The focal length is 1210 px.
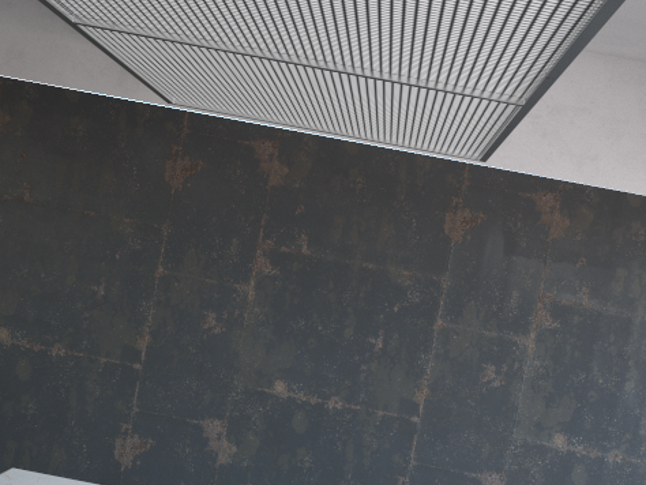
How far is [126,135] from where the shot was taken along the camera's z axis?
25.4 feet

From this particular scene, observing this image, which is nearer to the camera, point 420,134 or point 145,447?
point 420,134

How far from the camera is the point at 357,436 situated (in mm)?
7601

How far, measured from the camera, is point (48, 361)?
7.72 metres

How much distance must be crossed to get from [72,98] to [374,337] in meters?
2.43

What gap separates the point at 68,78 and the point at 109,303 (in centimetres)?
144

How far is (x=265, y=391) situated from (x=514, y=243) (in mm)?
1833

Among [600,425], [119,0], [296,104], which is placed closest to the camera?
[119,0]

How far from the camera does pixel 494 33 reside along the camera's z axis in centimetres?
270

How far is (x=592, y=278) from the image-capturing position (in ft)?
24.8

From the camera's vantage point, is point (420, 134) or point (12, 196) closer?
point (420, 134)

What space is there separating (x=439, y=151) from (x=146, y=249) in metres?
3.08

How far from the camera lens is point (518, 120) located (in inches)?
148

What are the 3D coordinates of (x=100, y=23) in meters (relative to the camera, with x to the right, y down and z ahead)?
(-0.64, -0.63, 3.53)

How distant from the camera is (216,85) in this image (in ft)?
14.7

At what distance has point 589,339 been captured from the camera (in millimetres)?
7542

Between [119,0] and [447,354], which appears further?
[447,354]

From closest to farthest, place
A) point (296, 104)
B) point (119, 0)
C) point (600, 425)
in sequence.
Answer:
point (119, 0) → point (296, 104) → point (600, 425)

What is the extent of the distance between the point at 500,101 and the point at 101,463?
4971 millimetres

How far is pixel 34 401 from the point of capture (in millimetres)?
7714

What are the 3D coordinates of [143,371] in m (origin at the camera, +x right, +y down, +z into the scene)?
(-1.14, 0.82, 7.68)

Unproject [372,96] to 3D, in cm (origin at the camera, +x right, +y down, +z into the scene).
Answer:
(16, -48, 399)

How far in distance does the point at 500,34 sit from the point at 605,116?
5.08 m
